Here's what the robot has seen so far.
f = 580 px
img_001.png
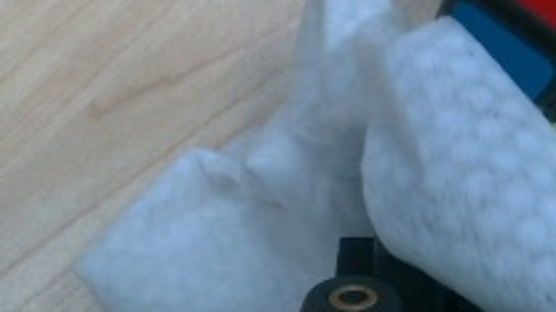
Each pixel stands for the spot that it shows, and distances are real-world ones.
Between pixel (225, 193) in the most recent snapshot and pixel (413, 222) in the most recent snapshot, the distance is 5 centimeters.
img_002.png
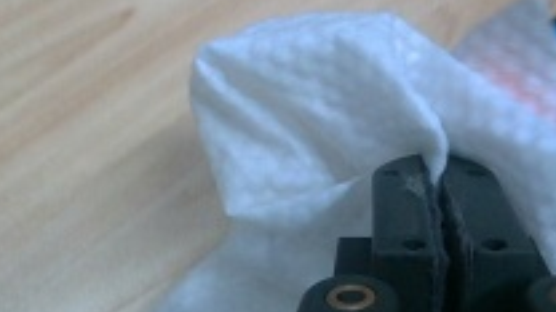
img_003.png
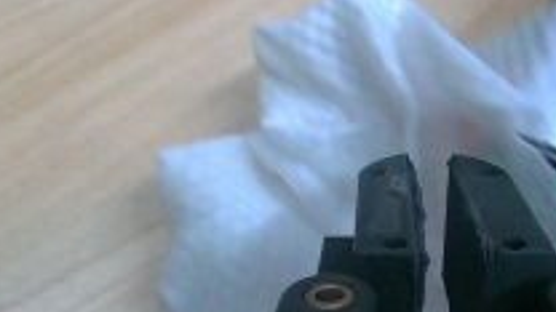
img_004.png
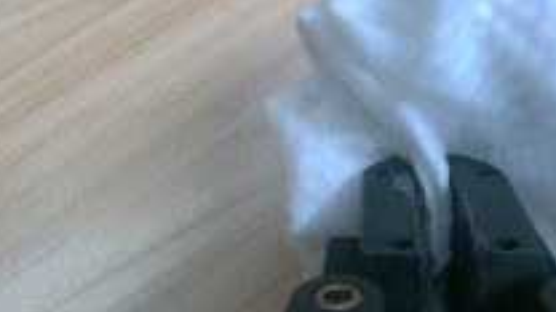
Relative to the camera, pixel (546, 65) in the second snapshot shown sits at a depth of 9 centimeters.
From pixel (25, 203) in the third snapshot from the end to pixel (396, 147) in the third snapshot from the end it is 10 centimeters.
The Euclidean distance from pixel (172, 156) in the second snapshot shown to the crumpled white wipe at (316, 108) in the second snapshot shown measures 8 centimeters.
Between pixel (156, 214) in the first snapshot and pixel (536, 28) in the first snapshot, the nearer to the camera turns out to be pixel (536, 28) in the first snapshot.
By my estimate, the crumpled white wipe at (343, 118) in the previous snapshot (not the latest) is 11 centimeters from the camera.
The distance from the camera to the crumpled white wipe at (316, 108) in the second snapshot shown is 9 centimeters.
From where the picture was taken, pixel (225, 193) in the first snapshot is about 10 centimeters away.
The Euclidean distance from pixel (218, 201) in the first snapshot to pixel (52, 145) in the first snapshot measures 4 centimeters.
